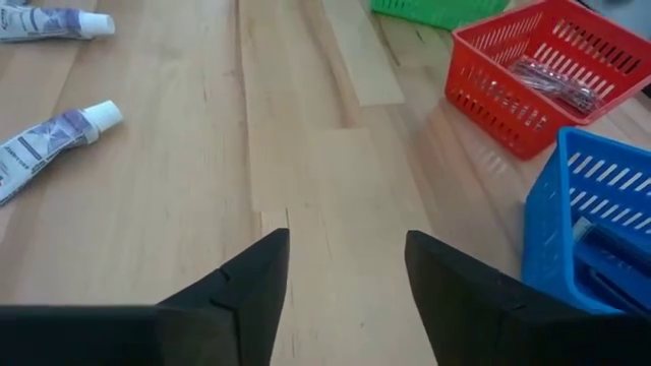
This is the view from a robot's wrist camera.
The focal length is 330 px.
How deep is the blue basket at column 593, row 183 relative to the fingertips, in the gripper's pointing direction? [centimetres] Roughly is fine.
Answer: Approximately 10 centimeters.
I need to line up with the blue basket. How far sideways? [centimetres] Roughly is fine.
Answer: Right 16 centimeters.
